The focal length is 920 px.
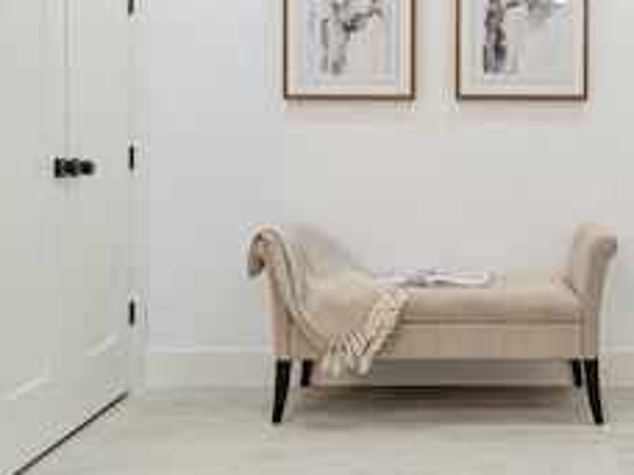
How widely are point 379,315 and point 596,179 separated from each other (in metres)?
1.15

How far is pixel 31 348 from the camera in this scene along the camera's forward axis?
10.0 feet

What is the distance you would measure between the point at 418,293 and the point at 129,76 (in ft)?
4.87

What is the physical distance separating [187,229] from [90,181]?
618 millimetres

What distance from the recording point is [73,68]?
10.8 ft

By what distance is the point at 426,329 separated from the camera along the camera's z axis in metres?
3.30

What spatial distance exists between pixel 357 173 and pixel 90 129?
106cm

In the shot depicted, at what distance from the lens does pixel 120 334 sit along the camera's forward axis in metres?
3.80

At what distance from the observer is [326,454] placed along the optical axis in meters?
3.11

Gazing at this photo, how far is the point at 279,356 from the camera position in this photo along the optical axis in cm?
342

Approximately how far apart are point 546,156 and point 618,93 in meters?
0.41

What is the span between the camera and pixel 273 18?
3.84m

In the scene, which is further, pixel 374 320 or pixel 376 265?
pixel 376 265

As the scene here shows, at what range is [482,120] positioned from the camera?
375 centimetres

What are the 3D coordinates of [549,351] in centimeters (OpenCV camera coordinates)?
(84, 41, 326)

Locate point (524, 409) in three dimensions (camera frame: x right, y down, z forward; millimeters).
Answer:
(804, 657, 3508)

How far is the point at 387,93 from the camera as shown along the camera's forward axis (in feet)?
12.4

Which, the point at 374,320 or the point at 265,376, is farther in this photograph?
the point at 265,376

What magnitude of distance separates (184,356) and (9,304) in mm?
1207

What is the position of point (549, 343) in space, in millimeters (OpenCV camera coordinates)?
(840, 378, 3251)

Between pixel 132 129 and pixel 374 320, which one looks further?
pixel 132 129
